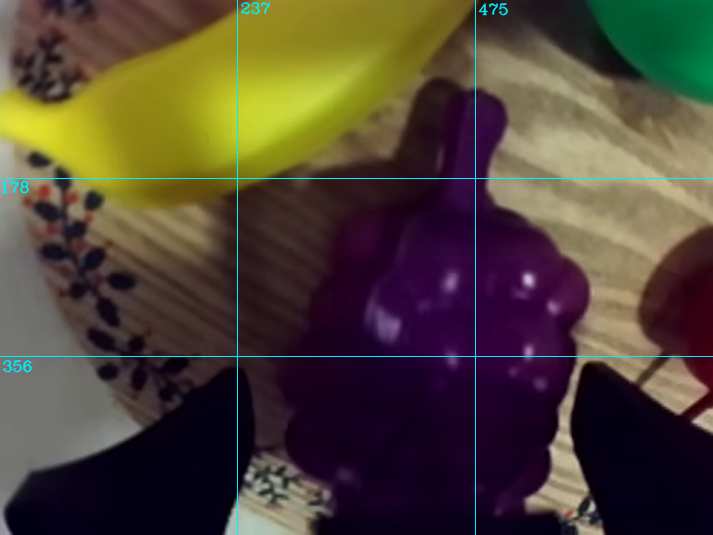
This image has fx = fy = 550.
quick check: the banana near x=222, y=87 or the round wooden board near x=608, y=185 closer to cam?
The banana.
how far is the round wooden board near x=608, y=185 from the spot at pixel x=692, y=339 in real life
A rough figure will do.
2 in.
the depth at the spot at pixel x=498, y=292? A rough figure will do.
4 in.
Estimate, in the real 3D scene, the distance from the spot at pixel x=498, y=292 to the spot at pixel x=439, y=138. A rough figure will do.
2 in.
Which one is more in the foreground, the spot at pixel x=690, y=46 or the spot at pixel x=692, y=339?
The spot at pixel x=690, y=46.
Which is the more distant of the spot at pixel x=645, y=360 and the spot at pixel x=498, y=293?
The spot at pixel x=645, y=360.
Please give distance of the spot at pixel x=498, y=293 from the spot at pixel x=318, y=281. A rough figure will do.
2 in.
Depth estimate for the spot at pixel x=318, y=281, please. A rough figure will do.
6 in.
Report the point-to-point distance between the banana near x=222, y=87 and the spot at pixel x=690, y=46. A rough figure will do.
3 in.
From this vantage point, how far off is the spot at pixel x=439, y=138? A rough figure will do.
5 in.
